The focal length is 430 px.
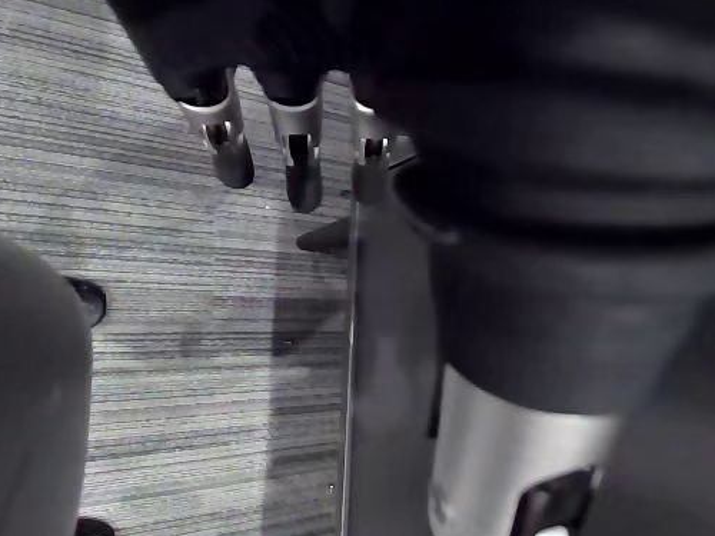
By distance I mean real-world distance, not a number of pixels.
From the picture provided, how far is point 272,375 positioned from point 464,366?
1.881 feet

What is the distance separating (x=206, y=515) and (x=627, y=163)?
67.4 cm

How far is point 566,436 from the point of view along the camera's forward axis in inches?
3.02

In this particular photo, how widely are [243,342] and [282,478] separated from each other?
20.8cm

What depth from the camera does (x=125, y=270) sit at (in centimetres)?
53.8

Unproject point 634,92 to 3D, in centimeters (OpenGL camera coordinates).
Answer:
(3.6, 2.3, -5.8)

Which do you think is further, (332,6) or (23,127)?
(23,127)

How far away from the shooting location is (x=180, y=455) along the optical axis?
56.9 cm

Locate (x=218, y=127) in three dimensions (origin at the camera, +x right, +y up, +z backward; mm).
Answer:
(-50, 50, -153)

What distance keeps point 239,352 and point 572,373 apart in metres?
0.572

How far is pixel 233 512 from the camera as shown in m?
0.600

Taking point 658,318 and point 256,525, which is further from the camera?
point 256,525

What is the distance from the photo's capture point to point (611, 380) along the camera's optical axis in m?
0.071

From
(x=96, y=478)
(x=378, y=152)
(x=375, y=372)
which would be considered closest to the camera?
(x=378, y=152)

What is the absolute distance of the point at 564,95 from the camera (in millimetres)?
57

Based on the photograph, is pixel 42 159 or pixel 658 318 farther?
pixel 42 159

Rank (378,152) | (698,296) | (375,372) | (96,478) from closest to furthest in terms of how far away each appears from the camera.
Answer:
1. (698,296)
2. (378,152)
3. (375,372)
4. (96,478)

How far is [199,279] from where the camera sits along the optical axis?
0.574 meters

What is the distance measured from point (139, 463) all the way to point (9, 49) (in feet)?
1.718

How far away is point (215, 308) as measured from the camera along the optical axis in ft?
1.913

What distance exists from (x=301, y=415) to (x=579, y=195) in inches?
24.88

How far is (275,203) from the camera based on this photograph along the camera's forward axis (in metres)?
0.617

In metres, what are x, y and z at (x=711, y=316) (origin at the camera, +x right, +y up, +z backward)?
(0.136, -0.019, -0.170)
